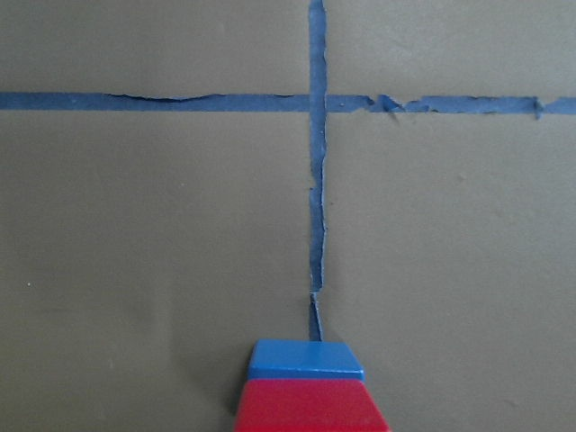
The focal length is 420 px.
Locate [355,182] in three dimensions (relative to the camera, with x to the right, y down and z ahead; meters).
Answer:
(0.037, -0.020, 0.235)

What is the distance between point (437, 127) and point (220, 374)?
7.22 inches

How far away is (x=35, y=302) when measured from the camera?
0.742ft

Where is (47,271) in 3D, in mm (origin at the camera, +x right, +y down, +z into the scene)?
(-131, 29, 227)

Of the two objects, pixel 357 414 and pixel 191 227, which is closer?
pixel 357 414

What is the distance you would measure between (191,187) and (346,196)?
0.283 ft

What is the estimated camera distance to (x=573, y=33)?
0.243 m

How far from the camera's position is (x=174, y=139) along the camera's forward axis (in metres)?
0.233

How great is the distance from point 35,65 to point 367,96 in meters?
0.187

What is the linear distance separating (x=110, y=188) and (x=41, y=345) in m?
0.092

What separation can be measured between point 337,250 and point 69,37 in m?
0.191

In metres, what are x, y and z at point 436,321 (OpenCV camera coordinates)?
(0.082, 0.057, 0.232)

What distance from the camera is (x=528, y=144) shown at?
0.783 ft

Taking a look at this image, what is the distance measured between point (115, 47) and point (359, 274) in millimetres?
186

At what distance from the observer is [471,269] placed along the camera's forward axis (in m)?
0.234

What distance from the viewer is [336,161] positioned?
23.5 cm

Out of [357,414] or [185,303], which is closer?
[357,414]

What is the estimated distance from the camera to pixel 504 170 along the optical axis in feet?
0.779

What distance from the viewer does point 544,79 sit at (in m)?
0.241

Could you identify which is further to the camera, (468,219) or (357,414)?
(468,219)

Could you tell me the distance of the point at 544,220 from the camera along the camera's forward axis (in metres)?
0.237
